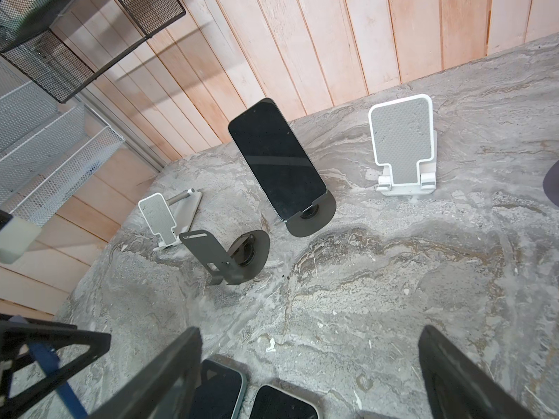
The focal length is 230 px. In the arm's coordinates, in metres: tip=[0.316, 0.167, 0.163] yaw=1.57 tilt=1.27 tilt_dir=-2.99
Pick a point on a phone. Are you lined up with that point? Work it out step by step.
Phone: pixel (277, 157)
Where the gripper would land if lowered straight down: (387, 392)
Offset right in the image ≈ -0.064 m
Offset up in the image ≈ 0.220 m
Image right, in the arm's axes = (cos(yaw), sin(yaw)) = (cos(1.57), sin(1.57)) = (0.001, 1.000)
Image up, in the arm's axes = (-sin(yaw), cos(yaw)) = (-1.000, 0.001)
Move = offset right × image right + offset up × image up = -0.064 × (0.001, 1.000) + 0.220 × (-1.000, 0.001) = (-0.220, -0.064) m
New position = tip + move = (0.316, 0.167) + (-0.220, -0.064) = (0.096, 0.103) m
Distance to move = √((-0.220)² + (-0.064)²) = 0.229 m
Lined up (within 0.02 m)? 0.229 ≥ 0.02, so no
